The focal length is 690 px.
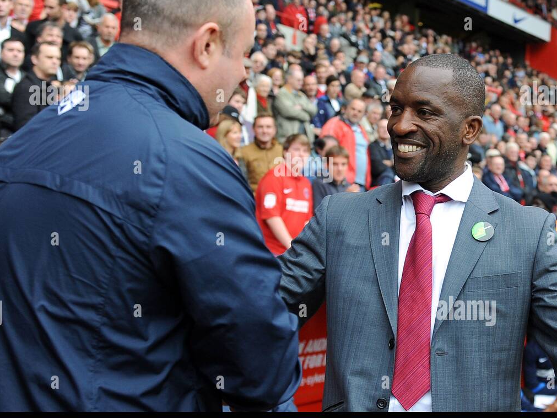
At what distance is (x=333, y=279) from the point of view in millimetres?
1959

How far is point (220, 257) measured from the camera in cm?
121

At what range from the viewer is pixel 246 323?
4.04ft

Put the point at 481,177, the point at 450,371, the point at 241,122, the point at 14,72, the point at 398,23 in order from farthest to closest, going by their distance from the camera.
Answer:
the point at 398,23 > the point at 481,177 > the point at 241,122 > the point at 14,72 > the point at 450,371

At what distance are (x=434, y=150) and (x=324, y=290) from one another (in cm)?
52

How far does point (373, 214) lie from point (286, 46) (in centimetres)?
1023

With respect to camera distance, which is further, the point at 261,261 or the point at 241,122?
the point at 241,122

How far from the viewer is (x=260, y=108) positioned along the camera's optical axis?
830 centimetres

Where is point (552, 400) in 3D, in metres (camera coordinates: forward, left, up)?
(5.26, -2.09, -1.46)

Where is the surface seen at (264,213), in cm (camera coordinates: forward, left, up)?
(579, 12, -3)

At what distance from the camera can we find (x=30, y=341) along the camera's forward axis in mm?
1235

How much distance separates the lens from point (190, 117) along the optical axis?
138 centimetres

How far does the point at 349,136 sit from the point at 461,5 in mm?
15838

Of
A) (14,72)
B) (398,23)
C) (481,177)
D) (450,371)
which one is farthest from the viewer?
(398,23)

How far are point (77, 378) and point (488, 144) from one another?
10.9 metres

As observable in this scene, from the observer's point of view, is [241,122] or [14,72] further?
[241,122]

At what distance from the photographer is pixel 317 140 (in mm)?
7218

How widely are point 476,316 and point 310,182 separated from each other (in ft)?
15.6

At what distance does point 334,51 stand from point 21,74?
6.83 m

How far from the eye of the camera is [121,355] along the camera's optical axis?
1.22 m

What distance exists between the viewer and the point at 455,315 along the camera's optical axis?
177 cm

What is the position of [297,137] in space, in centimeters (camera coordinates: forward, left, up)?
(633, -17, 65)
